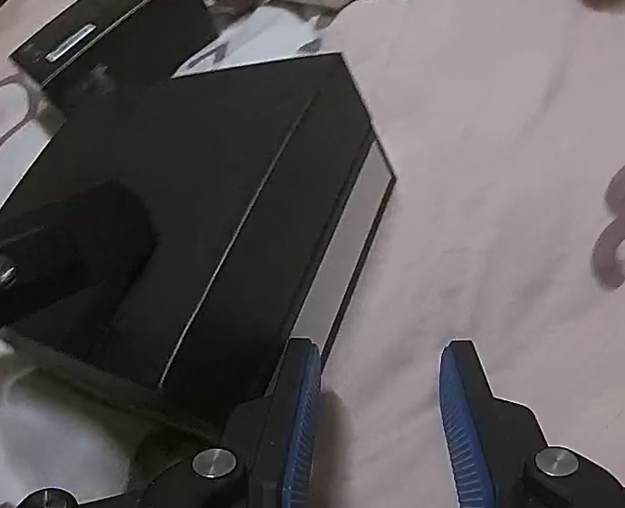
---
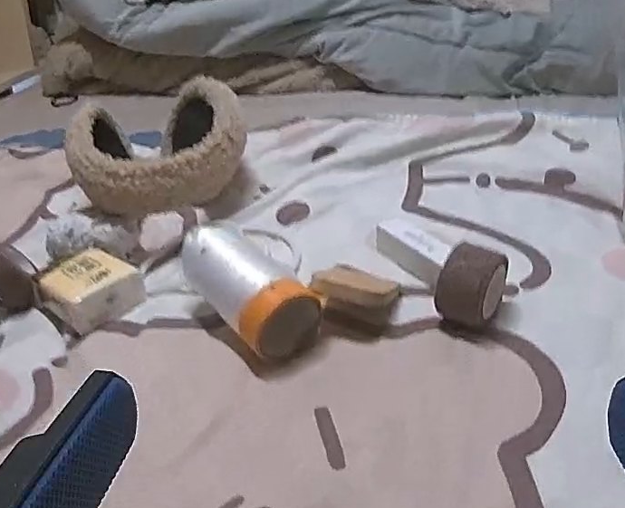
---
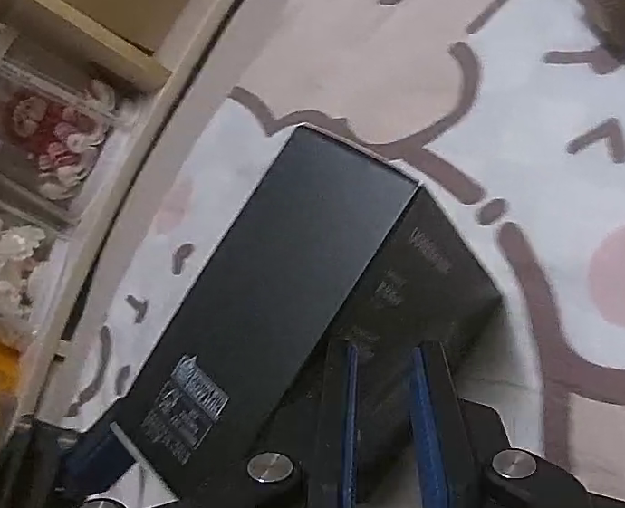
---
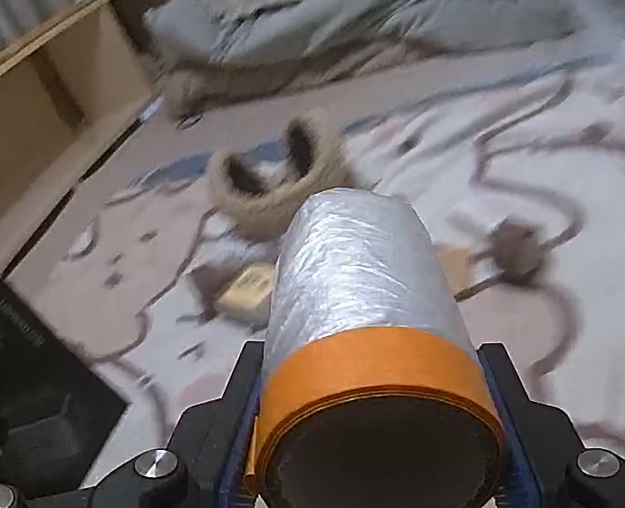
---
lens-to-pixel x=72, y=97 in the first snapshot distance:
0.256 m
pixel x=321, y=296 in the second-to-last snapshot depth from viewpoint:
0.124 m
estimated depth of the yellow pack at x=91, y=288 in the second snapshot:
0.317 m
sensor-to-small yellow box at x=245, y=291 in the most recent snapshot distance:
0.498 m
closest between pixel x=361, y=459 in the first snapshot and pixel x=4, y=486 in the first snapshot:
Pixel x=361, y=459 in the first snapshot
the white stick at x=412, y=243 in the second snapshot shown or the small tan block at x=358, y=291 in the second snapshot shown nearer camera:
The small tan block
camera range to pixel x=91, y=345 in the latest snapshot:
0.577 m
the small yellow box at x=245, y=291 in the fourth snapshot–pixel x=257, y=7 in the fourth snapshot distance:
0.629 m
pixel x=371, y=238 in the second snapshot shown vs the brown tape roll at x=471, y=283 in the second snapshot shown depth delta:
0.103 m
